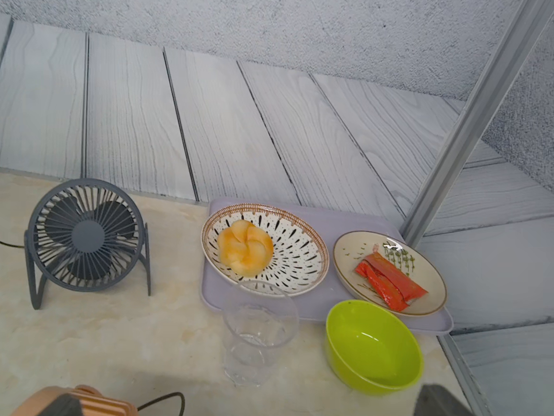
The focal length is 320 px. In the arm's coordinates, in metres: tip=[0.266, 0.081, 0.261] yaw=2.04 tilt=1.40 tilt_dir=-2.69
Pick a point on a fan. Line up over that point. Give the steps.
Fan: pixel (84, 238)
Spot straight below the gripper: below the picture
Gap right in the picture ≈ -0.160 m
Gap up in the picture ≈ 0.242 m
Picture right, in the arm's axes = (cos(yaw), sin(yaw)) = (cos(2.04), sin(2.04)) = (-0.452, 0.892)
Picture up, in the arm's axes = (-sin(yaw), cos(yaw)) = (-0.892, -0.452)
Move = gap right * picture right + gap up * picture up = -0.160 * (-0.452, 0.892) + 0.242 * (-0.892, -0.452) = (-0.144, -0.252) m
New position = tip + move = (0.266, 0.081) + (-0.144, -0.252) = (0.122, -0.171) m
Distance to move = sqrt((-0.144)^2 + (-0.252)^2) = 0.290 m
Lined up before moving (within 0.02 m)? 0.290 >= 0.02, so no
